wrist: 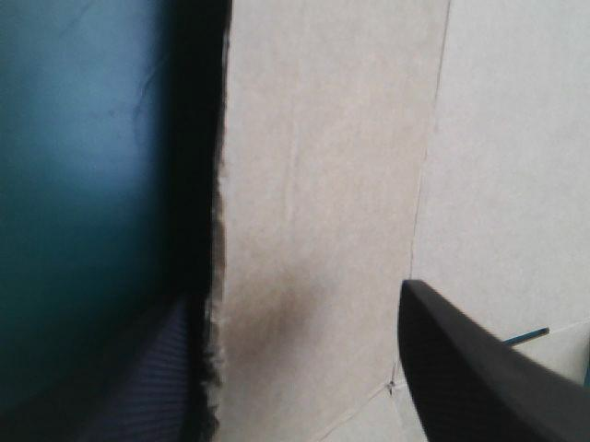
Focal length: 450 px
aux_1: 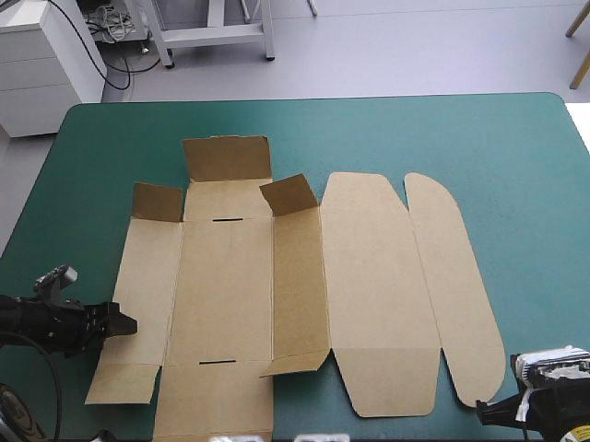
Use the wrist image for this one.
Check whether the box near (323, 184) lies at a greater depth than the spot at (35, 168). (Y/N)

Y.

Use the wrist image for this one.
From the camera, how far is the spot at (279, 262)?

Around 121 mm.

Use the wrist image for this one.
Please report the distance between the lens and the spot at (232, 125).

Around 101 mm.

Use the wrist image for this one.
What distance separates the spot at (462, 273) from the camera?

Around 203 mm.

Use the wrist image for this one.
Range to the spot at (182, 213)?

Around 126 mm.

